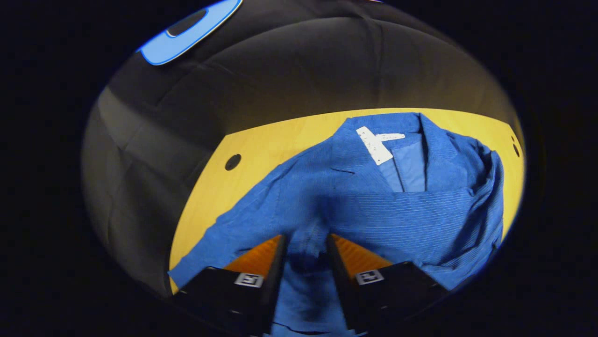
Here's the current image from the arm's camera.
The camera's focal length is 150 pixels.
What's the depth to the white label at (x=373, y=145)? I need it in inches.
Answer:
8.8 in
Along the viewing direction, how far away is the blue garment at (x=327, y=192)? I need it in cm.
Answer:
20.3 cm
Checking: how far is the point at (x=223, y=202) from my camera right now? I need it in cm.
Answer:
26.7 cm
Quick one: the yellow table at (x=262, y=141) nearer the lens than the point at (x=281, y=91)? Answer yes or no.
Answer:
No
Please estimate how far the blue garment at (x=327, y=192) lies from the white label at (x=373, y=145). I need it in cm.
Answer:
12.0 cm
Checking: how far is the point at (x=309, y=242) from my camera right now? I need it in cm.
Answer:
16.4 cm
